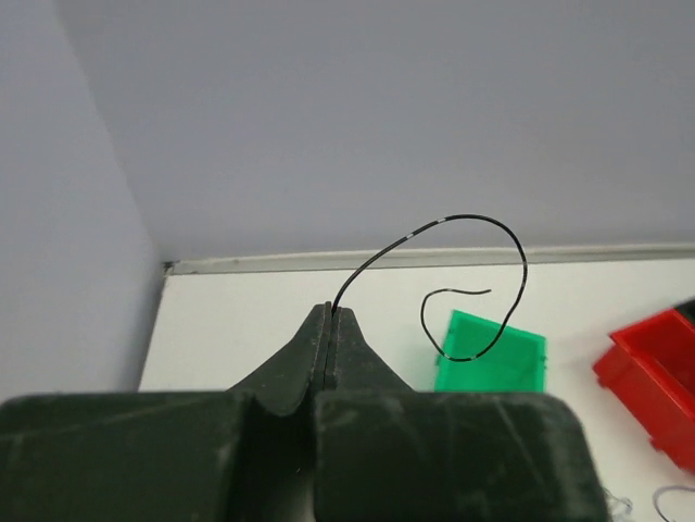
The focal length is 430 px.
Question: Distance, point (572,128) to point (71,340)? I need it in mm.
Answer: Best guess: 664 mm.

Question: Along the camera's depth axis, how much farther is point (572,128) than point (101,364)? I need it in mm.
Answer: Around 98 mm, I think.

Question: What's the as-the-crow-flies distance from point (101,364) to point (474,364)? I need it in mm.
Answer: Around 465 mm.

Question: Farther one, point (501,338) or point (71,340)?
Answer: The more distant is point (501,338).

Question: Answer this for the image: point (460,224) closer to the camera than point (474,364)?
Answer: no

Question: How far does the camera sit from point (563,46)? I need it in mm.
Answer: It's 496 mm away.

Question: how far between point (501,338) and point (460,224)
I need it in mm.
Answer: About 233 mm.

